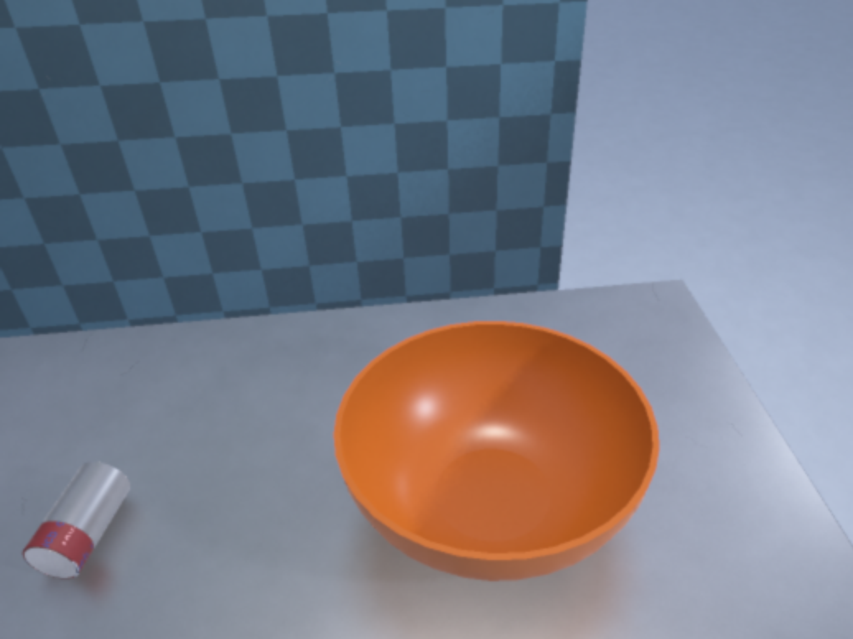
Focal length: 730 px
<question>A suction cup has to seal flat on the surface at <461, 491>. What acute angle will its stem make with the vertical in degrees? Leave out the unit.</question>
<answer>0</answer>
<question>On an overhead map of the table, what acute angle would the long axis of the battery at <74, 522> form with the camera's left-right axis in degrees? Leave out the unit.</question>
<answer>80</answer>
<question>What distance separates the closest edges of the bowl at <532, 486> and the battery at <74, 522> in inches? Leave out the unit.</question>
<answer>5</answer>
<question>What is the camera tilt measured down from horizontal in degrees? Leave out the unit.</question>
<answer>38</answer>
